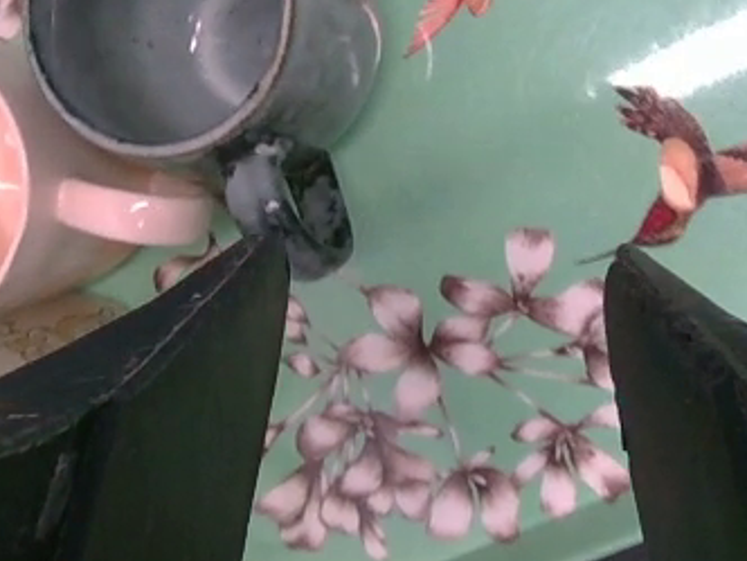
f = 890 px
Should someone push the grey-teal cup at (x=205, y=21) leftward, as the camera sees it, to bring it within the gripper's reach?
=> No
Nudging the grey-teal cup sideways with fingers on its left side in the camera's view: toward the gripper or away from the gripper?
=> Toward the gripper
